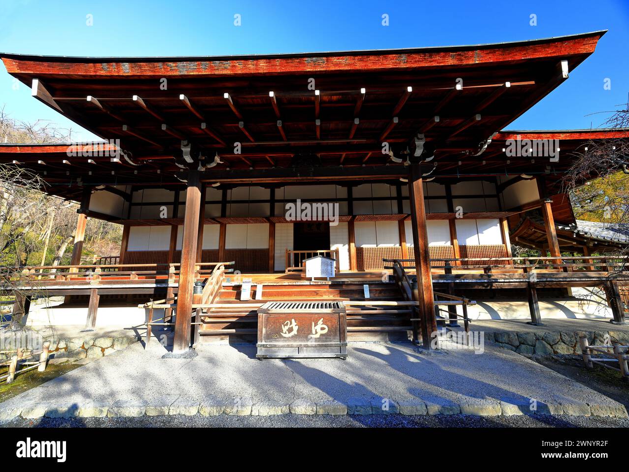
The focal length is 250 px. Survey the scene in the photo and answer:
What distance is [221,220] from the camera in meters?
11.9

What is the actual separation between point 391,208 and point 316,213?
12.0ft

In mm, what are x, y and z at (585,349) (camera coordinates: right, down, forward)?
(5981, 2513, 5587)

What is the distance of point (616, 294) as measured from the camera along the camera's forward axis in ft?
29.4

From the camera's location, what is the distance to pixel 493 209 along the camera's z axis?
12.3 meters

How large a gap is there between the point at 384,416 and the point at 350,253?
8.76m

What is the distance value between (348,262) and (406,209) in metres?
3.76

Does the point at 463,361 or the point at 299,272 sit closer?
the point at 463,361

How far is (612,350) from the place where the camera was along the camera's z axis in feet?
22.5

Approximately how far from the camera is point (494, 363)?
16.3 ft

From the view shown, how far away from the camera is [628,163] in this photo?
4.02 m

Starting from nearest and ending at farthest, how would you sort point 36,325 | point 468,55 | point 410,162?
point 468,55 → point 410,162 → point 36,325

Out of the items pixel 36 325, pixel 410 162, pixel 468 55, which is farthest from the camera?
pixel 36 325

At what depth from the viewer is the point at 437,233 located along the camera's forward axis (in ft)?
39.6

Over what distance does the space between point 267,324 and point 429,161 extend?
5.48m

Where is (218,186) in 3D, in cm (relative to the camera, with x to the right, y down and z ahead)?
(-481, -249, 1249)

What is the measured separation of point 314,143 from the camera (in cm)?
654

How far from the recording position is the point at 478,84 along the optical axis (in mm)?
4713

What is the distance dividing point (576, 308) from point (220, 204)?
1586 centimetres

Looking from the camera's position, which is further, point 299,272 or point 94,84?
point 299,272

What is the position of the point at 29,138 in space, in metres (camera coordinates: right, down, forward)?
(-19.89, -6.80, 17.24)

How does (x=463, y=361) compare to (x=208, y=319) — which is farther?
(x=208, y=319)
